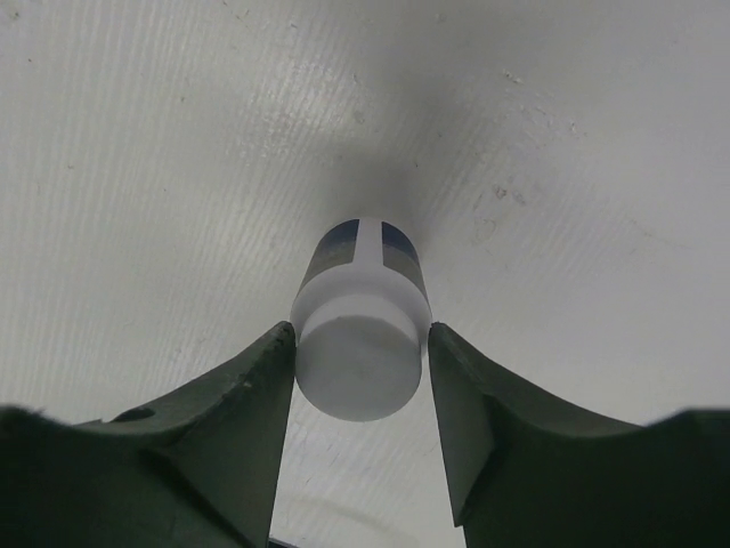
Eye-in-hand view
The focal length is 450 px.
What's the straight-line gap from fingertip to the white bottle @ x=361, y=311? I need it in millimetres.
That's about 20 millimetres.
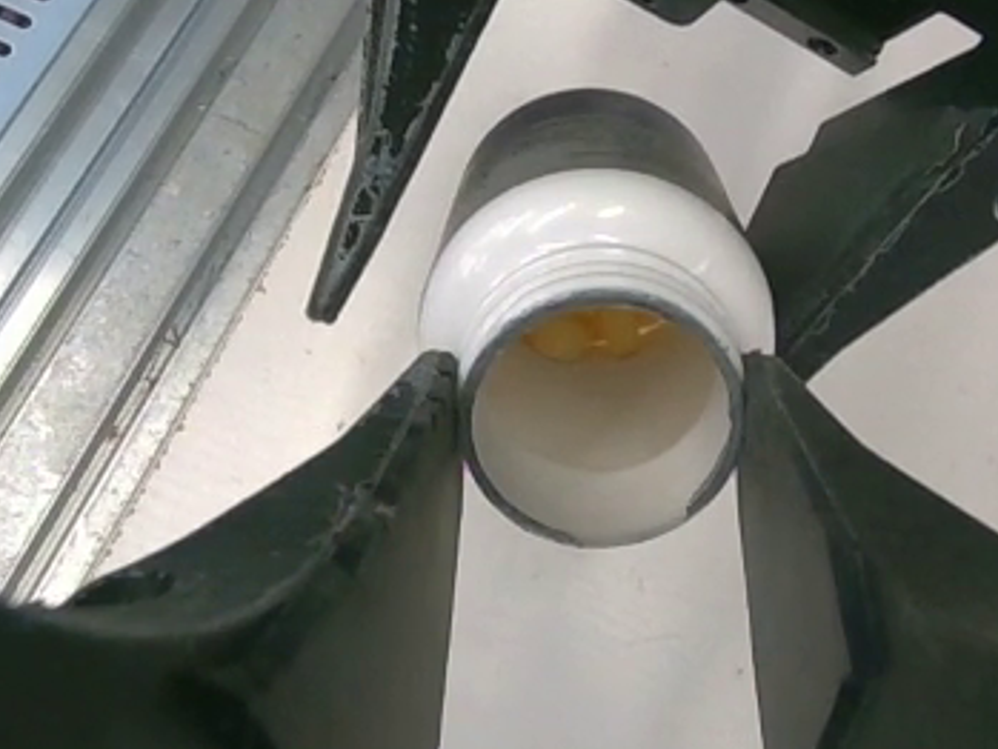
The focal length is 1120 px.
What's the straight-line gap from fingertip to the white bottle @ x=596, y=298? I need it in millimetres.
That's about 18 millimetres.
